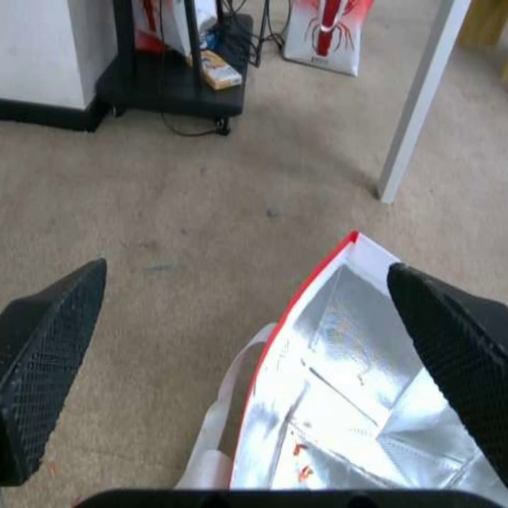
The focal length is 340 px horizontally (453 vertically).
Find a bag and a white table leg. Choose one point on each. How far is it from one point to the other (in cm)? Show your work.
Bag: at (324, 27), depth ≈ 122.9 cm
White table leg: at (425, 92), depth ≈ 68.1 cm
Offset in the image plane ≈ 37.9 cm
Depth offset = 122.9 - 68.1 = 54.8 cm
Total distance = √(offset in the image plane² + depth offset²) = √(37.9² + 54.8²) = 66.6 cm
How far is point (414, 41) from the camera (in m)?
1.627
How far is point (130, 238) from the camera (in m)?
0.709
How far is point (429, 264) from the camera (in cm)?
69.9
